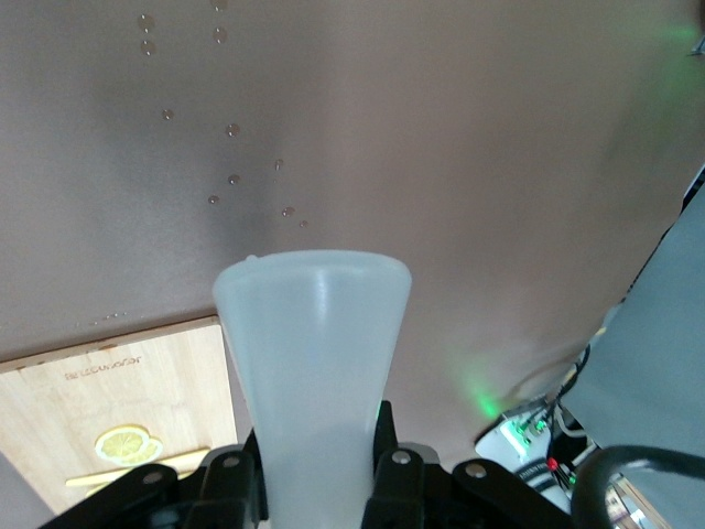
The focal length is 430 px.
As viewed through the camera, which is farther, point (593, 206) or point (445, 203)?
point (593, 206)

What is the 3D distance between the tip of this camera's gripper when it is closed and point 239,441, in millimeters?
549

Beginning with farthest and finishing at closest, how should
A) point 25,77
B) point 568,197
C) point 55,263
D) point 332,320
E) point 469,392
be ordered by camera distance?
point 469,392, point 568,197, point 55,263, point 25,77, point 332,320

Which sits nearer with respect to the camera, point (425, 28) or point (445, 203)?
point (425, 28)

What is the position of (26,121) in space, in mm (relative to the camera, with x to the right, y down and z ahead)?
(-227, -100, 293)

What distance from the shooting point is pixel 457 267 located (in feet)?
2.002

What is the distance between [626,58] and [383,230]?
13.59 inches

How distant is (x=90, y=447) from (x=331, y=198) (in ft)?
1.354

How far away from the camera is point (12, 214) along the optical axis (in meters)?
0.326

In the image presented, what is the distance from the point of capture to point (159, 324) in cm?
45.2

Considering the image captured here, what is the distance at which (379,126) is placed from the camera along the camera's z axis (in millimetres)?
411

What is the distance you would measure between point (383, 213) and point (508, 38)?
0.696 feet

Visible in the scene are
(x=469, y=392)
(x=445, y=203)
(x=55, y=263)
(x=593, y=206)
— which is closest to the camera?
(x=55, y=263)

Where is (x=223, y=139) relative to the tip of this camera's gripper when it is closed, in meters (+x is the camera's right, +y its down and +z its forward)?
(-0.100, -0.166, 0.194)

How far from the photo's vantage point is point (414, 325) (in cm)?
66.0

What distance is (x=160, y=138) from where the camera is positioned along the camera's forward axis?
0.336m

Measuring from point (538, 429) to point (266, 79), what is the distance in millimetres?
1082

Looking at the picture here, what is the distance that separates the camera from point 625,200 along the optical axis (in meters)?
0.683

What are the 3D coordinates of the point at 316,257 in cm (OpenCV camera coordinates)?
(-1.1, -0.3, 12.5)

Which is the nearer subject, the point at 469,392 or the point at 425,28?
the point at 425,28

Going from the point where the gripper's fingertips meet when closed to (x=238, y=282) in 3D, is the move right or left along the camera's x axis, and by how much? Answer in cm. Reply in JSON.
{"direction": "left", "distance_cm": 2.5}

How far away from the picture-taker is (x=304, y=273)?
122 millimetres

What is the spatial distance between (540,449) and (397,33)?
41.98 inches

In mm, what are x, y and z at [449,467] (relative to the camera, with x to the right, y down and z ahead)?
(268, 568, 1195)

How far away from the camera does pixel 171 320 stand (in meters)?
0.455

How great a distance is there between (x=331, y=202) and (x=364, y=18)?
17.2cm

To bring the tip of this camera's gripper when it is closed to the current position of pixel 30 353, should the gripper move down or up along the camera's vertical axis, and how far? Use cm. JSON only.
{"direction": "down", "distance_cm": 2.4}
